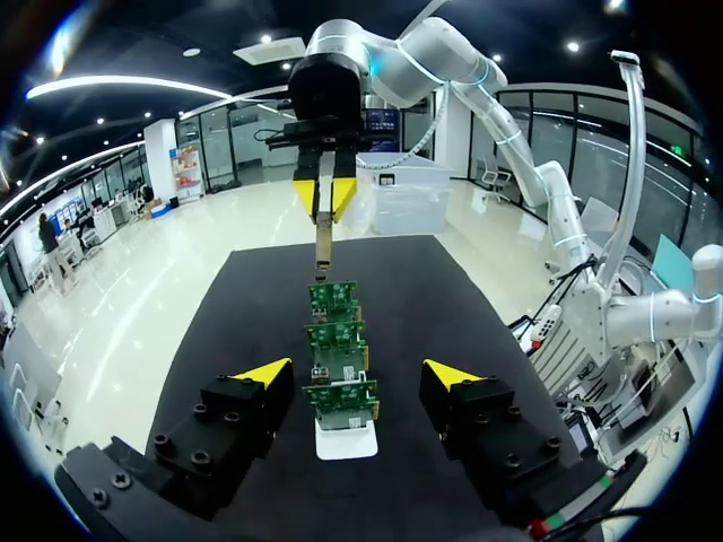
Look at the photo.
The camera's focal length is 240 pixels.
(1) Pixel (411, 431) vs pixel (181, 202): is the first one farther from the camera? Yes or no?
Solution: No.
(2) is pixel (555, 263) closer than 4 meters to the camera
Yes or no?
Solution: Yes.
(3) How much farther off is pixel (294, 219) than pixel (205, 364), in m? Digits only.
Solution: 2.75
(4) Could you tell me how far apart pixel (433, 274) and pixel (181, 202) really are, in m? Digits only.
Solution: 6.50
